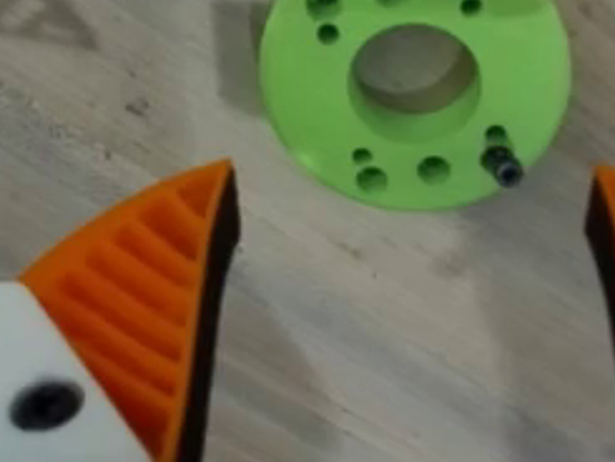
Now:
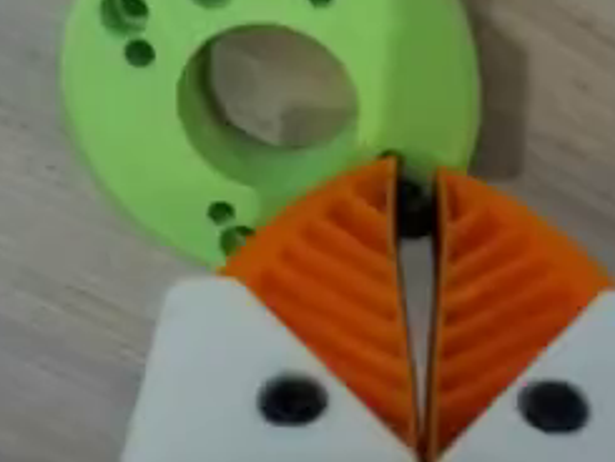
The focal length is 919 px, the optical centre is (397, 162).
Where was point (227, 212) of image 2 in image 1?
[366, 156]
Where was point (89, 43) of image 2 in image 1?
[291, 20]
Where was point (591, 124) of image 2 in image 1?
out of view
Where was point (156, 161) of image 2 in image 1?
[327, 104]
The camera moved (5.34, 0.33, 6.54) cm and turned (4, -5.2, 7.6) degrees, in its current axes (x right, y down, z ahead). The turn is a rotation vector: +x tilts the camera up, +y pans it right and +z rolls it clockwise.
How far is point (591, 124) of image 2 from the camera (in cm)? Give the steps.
Same point in image 1: out of view, so can't triangulate
Depth ≈ 20.9 cm
